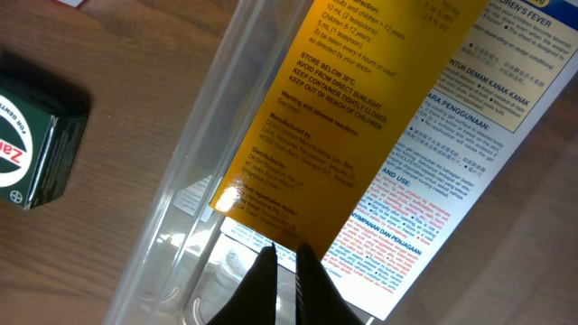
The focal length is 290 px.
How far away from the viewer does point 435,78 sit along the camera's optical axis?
8.1cm

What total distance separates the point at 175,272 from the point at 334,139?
0.167m

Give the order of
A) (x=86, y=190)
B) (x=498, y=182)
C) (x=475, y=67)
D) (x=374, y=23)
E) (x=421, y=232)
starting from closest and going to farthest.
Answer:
(x=374, y=23), (x=475, y=67), (x=421, y=232), (x=498, y=182), (x=86, y=190)

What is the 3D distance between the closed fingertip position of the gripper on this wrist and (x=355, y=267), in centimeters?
6.9

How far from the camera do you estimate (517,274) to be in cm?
17.9

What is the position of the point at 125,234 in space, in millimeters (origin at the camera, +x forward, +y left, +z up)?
(199, 110, -50)

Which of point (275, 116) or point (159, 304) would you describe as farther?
point (159, 304)

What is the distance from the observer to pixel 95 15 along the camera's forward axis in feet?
0.569

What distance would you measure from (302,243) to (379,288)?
84mm

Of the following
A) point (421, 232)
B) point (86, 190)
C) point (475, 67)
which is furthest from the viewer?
point (86, 190)

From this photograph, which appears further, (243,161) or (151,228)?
(151,228)

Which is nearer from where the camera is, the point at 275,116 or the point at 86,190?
the point at 275,116

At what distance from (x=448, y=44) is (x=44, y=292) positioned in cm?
29.1

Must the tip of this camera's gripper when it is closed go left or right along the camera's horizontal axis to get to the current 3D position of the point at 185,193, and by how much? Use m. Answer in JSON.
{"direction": "left", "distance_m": 0.065}

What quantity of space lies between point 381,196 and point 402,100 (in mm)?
67

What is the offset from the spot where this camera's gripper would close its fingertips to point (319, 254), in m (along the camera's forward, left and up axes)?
(0.000, -0.011, 0.005)

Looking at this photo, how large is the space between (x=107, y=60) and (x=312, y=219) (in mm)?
166

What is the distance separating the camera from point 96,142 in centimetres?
18.8

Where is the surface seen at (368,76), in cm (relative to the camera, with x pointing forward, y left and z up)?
(8.3, -2.3, 2.4)

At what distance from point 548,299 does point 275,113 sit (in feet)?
0.702

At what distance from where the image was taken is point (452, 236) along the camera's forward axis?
0.178 meters

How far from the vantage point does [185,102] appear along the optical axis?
178 millimetres

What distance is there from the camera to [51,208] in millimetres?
201

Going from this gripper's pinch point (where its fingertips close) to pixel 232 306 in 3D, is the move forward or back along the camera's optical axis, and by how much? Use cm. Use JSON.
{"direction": "back", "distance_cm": 3.6}

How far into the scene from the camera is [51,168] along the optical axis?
6.90 inches

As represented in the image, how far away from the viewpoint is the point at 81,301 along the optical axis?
21.3 centimetres

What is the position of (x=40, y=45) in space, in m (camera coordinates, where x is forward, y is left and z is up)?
(0.180, 0.152, 0.072)
